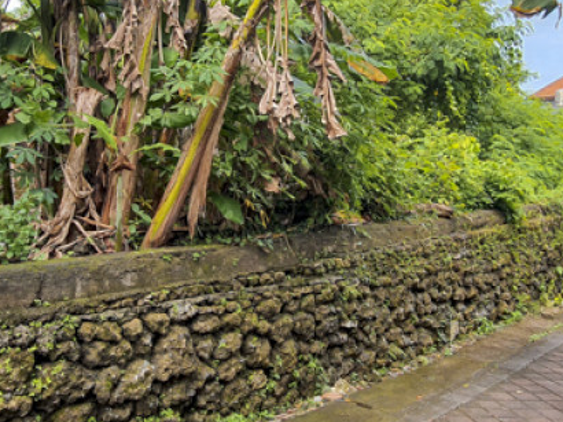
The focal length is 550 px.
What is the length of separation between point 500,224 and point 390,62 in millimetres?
2467

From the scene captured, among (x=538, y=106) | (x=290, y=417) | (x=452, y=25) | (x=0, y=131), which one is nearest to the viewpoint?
(x=0, y=131)

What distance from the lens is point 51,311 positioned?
105 inches

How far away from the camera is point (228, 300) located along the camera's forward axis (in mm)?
3530

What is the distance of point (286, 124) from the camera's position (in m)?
3.32

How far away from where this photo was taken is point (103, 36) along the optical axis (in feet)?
11.1

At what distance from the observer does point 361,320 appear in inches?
180

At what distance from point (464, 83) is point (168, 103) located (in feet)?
20.2

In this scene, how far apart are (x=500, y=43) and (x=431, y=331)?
558 centimetres

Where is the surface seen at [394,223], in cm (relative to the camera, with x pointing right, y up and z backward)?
(104, -9, -517)

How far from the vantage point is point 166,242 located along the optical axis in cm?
346

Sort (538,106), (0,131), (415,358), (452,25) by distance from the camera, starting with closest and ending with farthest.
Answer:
(0,131), (415,358), (452,25), (538,106)

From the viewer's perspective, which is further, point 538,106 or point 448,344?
point 538,106

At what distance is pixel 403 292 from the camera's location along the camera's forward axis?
201 inches

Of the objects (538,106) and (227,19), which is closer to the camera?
(227,19)

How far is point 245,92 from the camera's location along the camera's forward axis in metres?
3.42

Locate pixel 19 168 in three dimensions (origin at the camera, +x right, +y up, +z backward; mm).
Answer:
(-1655, 282, -3388)

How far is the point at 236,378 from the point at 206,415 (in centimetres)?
30

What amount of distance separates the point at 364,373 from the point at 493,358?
1.63 metres

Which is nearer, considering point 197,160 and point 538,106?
point 197,160

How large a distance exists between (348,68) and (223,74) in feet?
4.76

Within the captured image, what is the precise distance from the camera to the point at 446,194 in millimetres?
6359

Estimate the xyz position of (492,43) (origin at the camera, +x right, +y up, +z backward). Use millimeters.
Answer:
(3143, 2551, -8275)
